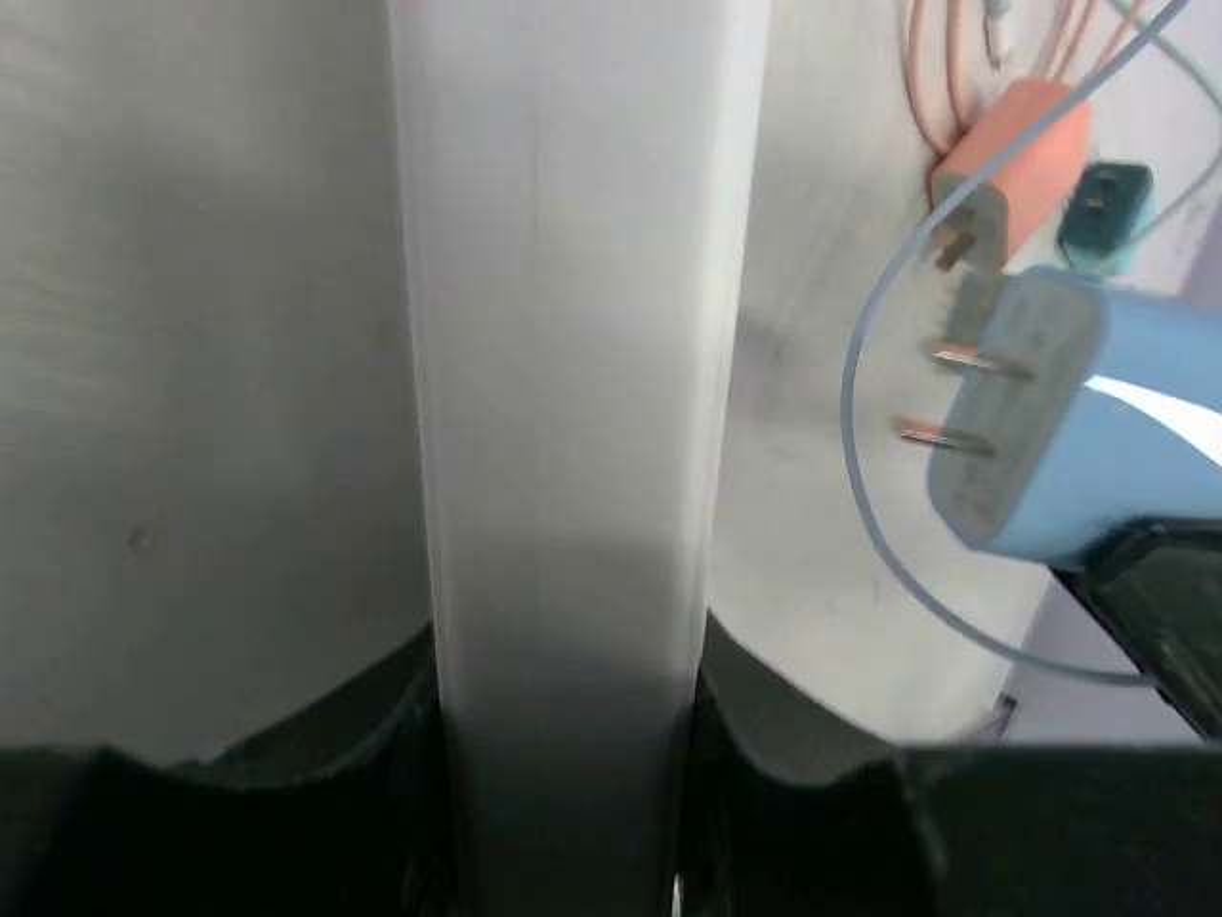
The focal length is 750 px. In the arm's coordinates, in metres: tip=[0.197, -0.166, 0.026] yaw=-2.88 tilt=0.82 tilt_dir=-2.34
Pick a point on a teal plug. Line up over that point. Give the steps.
Teal plug: at (1110, 211)
Going straight down, the gripper lands at: (517, 544)
Offset right in the image ≈ 0.332 m
Offset up in the image ≈ 0.046 m
Image right, in the arm's axes = (cos(yaw), sin(yaw)) = (cos(-2.88), sin(-2.88)) = (-0.966, -0.259)
Image up, in the arm's axes = (-sin(yaw), cos(yaw)) = (0.259, -0.966)
Move = offset right · image right + offset up · image up = 0.332 · (-0.966, -0.259) + 0.046 · (0.259, -0.966) = (-0.309, -0.130) m
New position = tip + move = (0.197, -0.166) + (-0.309, -0.130) = (-0.112, -0.296) m
Distance to move = √((-0.309)² + (-0.130)²) = 0.335 m
Lined up to begin with (within 0.02 m)? 0.335 ≥ 0.02, so no
